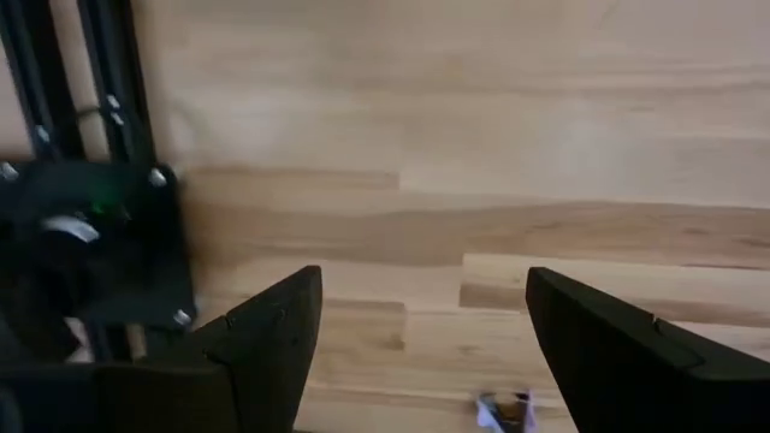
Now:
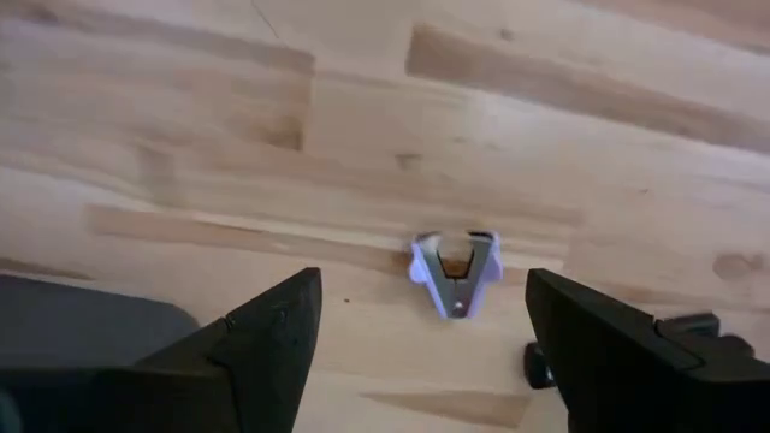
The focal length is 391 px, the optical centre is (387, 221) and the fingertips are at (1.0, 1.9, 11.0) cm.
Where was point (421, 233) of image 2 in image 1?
[483, 392]
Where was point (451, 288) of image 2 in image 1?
[509, 426]
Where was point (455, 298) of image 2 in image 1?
[512, 431]
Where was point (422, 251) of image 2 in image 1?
[485, 405]
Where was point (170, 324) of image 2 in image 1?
out of view
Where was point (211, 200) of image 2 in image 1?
[354, 379]
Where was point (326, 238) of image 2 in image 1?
[422, 395]
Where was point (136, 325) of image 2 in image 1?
out of view
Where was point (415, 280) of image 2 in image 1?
[482, 425]
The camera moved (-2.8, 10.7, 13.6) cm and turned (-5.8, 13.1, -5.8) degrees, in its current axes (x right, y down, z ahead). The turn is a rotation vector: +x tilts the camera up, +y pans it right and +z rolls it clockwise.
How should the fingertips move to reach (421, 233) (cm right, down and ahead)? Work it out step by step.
In image 1: (483, 392)
Lens distortion: small
Corrected for the turn = (483, 392) rotated by (5.8, -13.1, 5.8) degrees = (375, 347)
Disparity in y = 347 - 233 = 114 px
Pixels from centre = 347 - 221 = 126 px
Depth = (focal length × move down - pixels from centre × move ahead) / disparity = (391 × 10.7 - 126 × 13.6) / 114 = (4183.7 - 1713.6) / 114 = 2470.1 / 114 = 21.7 cm
Right of the camera = (x - centre x) × depth / focal length = (421 - 387) × 21.7 / 391 = 1.9 cm
Down from the camera = (y - centre y) × depth / focal length = (233 - 221) × 21.7 / 391 = 0.7 cm
From the fingertips = (right, down, depth) - fingertips = (1.9, 0.7, 21.7) - (1.0, 1.9, 11.0) = (0.9, -1.2, 10.7) cm
Between the fingers? no
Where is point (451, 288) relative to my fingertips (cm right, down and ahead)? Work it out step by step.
In image 1: (509, 426)
Lens distortion: small
Corrected for the turn = (509, 426) rotated by (5.8, -13.1, 5.8) degrees = (395, 377)
Disparity in y = 377 - 288 = 89 px
Pixels from centre = 377 - 221 = 156 px
Depth = (focal length × move down - pixels from centre × move ahead) / disparity = (391 × 10.7 - 156 × 13.6) / 89 = (4183.7 - 2121.6) / 89 = 2062.1 / 89 = 23.2 cm
Right of the camera = (x - centre x) × depth / focal length = (451 - 387) × 23.2 / 391 = 3.8 cm
Down from the camera = (y - centre y) × depth / focal length = (288 - 221) × 23.2 / 391 = 4.0 cm
From the fingertips = (right, down, depth) - fingertips = (3.8, 4.0, 23.2) - (1.0, 1.9, 11.0) = (2.8, 2.1, 12.2) cm
Between the fingers? no
